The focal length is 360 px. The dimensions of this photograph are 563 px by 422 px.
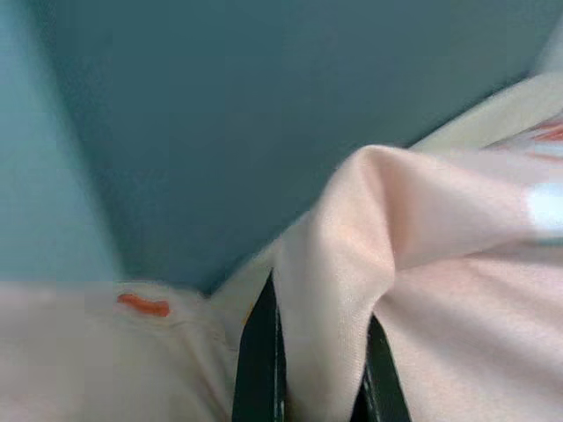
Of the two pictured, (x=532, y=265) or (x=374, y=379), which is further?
(x=532, y=265)

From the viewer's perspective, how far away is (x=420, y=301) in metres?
0.092

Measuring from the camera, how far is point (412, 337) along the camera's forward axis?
9.2 centimetres

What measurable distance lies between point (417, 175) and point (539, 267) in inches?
1.79

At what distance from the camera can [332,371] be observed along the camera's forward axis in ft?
0.210

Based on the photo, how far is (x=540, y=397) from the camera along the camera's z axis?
0.084 m

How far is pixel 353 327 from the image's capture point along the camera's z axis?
0.068 meters

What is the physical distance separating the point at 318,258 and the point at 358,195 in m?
0.014

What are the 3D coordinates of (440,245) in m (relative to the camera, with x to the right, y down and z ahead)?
(0.039, 0.009, 0.088)

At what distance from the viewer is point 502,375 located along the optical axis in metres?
0.086

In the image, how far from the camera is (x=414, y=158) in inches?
2.83

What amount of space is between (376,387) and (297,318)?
0.72 inches

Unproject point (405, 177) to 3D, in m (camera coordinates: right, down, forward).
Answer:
(0.025, -0.007, 0.073)

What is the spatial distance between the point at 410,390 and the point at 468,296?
0.091 ft

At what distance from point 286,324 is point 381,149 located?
0.039 meters

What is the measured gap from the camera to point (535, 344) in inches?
3.29

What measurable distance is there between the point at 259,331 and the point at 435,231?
0.046m

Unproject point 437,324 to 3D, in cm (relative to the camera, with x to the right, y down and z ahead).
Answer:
(3.9, 2.9, 9.1)

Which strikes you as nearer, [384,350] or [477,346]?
[384,350]

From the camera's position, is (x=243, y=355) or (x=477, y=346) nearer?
(x=243, y=355)

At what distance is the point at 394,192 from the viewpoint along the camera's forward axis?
0.243 feet
